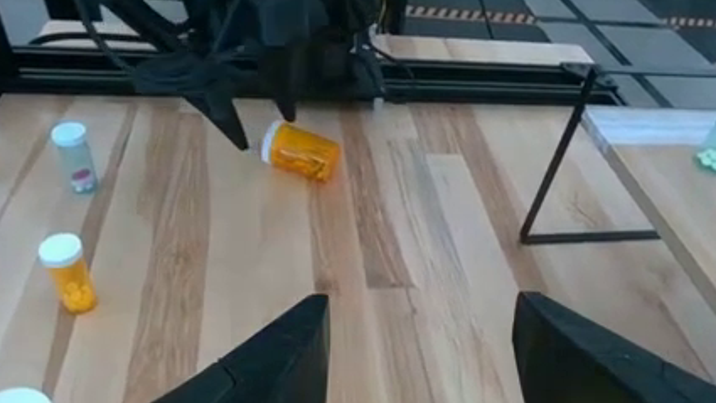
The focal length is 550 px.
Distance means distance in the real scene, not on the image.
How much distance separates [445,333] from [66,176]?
0.377 m

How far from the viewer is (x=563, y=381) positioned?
0.266 ft

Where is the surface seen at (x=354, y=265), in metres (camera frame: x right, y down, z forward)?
(-0.002, 0.055, 0.471)

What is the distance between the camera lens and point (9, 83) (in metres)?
0.606

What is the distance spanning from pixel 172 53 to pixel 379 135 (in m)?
0.259

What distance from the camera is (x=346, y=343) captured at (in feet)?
1.349

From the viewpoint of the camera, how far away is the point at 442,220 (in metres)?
0.525

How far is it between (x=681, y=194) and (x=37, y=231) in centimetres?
49.4

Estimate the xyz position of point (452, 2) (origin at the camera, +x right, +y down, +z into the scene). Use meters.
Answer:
(0.519, -1.086, 3.023)

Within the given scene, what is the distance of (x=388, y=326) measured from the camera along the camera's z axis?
42.7 cm

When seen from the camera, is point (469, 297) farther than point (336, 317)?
Yes

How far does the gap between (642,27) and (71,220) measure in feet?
10.970

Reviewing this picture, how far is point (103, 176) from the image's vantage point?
20.68 inches

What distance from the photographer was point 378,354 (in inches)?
15.99

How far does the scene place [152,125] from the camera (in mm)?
593

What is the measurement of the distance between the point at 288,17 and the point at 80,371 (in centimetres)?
30.2

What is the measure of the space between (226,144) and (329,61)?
153 millimetres

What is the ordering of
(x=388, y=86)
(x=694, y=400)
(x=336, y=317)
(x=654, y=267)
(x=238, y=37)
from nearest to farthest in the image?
(x=694, y=400)
(x=336, y=317)
(x=238, y=37)
(x=654, y=267)
(x=388, y=86)

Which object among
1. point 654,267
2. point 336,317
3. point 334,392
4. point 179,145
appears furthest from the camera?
point 179,145

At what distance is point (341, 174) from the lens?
1.846 ft

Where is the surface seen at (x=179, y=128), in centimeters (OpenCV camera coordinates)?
(-19.0, -7.7, 59.3)

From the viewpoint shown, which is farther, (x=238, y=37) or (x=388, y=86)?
(x=388, y=86)

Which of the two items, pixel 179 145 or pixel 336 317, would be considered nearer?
pixel 336 317
